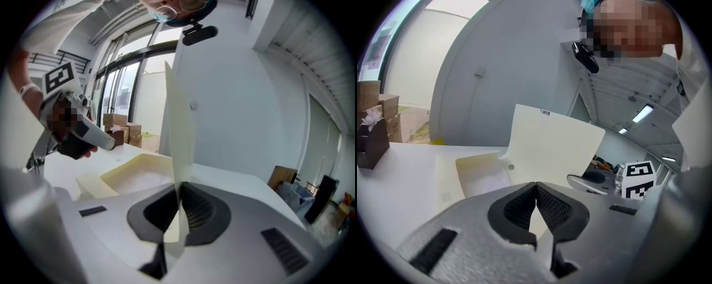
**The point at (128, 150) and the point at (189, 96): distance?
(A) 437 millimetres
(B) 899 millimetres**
B

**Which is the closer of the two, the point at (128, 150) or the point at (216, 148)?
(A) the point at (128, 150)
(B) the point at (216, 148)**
A

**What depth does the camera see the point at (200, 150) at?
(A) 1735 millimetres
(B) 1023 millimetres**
B

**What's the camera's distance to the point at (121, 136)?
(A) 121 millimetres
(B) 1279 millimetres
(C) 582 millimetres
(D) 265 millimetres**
C

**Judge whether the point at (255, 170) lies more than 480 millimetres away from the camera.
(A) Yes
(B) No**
A

